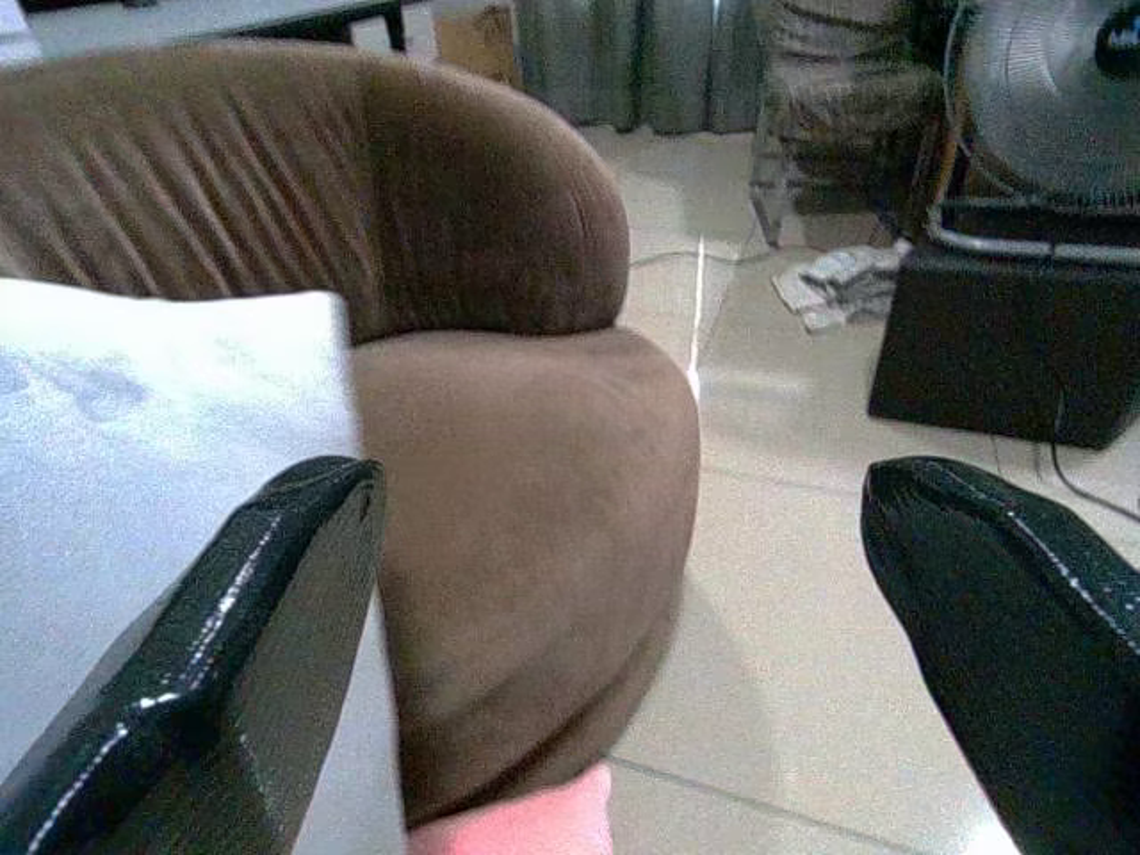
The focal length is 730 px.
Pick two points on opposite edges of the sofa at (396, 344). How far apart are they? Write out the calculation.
Real span ≈ 89.4 cm
Opposite edges: (180, 50), (647, 686)
Apparent span = √((647 - 180)² + (686 - 50)²) = 789 px
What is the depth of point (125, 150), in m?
0.76
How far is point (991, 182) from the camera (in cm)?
114.2
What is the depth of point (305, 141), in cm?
84.3
